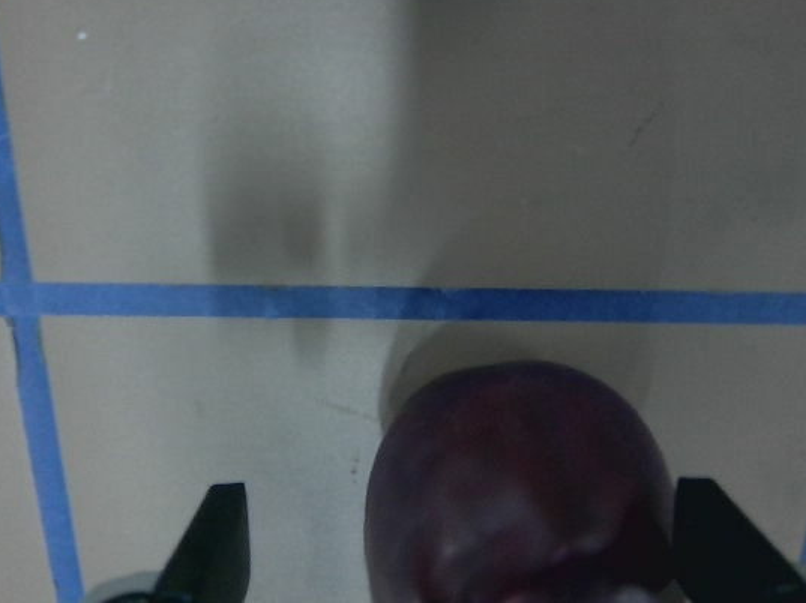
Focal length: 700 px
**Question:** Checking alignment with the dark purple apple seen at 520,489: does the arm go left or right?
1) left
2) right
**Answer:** 2

